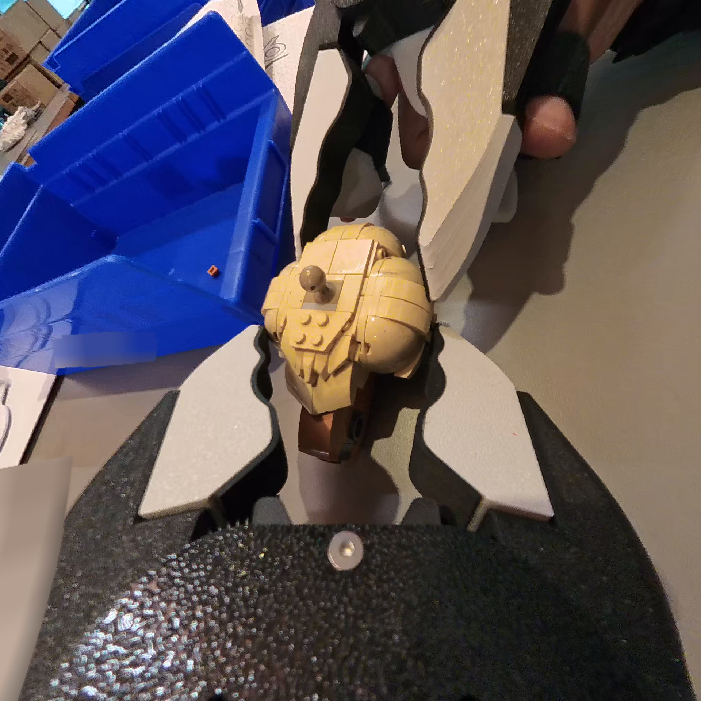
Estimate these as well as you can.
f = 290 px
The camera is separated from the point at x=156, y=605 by 0.043m.
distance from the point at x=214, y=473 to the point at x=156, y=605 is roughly 0.024m
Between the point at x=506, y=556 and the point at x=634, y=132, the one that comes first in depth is the point at x=506, y=556.
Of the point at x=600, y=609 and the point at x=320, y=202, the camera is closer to the point at x=600, y=609.
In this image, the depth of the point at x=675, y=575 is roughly 0.097m.
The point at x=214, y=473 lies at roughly 0.065m from the camera.
